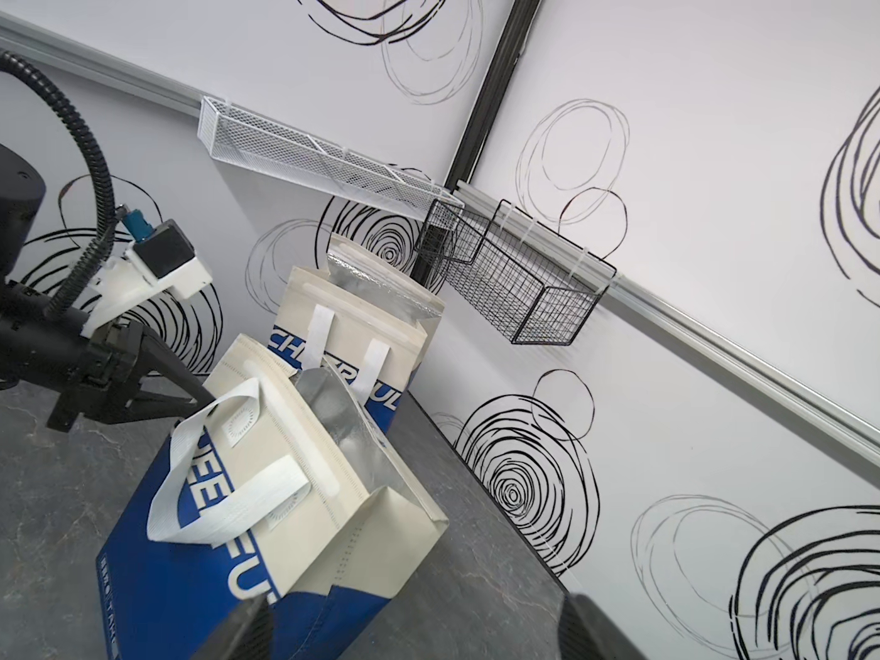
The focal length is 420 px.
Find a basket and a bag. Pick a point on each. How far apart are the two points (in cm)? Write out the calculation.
Basket: pixel (510, 268), depth ≈ 76.0 cm
Bag: pixel (330, 325), depth ≈ 54.9 cm
Difference across the image ≈ 30.6 cm
Depth difference = 76.0 − 54.9 = 21.1 cm
Distance = √(difference across the image² + depth difference²) = √(30.6² + 21.1²) = 37.2 cm
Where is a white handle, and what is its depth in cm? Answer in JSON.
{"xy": [280, 482], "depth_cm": 30.1}
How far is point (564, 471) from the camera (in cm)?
73.2
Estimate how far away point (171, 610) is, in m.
0.32
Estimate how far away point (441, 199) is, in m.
0.80
